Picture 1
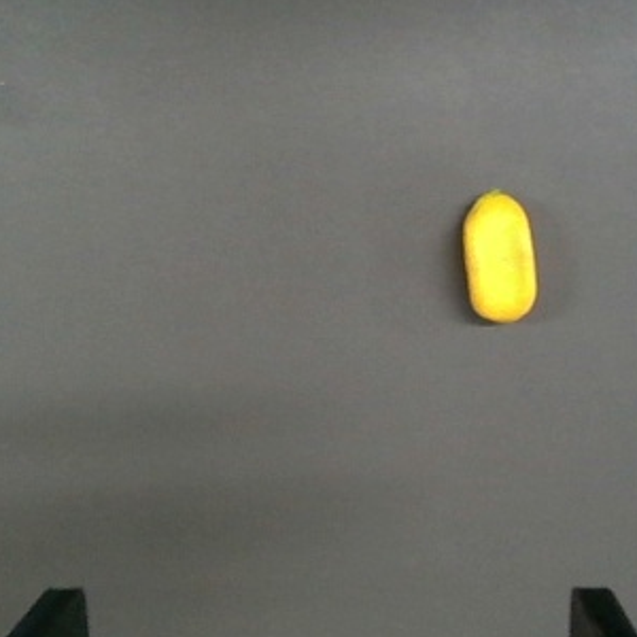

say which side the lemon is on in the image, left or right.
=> right
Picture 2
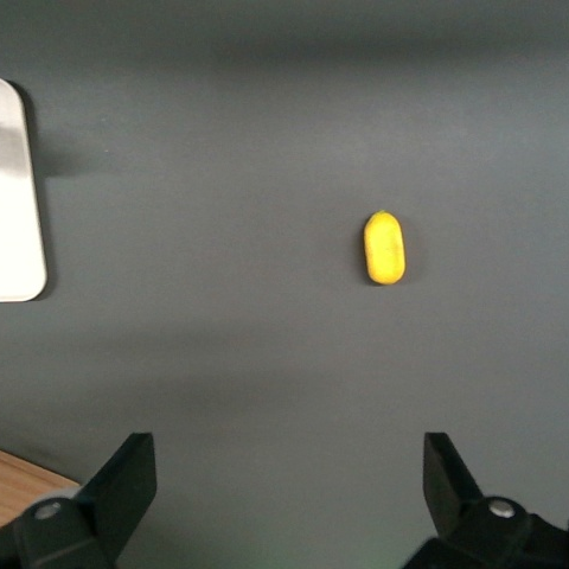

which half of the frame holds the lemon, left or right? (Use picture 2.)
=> right
